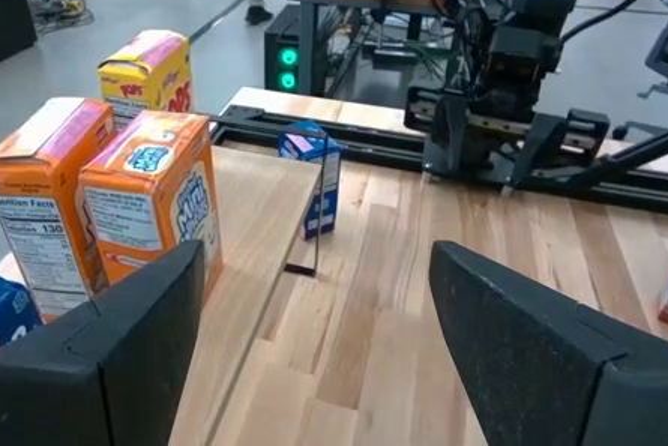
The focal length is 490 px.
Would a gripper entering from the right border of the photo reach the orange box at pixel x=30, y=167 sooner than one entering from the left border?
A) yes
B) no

B

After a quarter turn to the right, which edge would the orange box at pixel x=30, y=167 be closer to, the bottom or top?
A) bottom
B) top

B

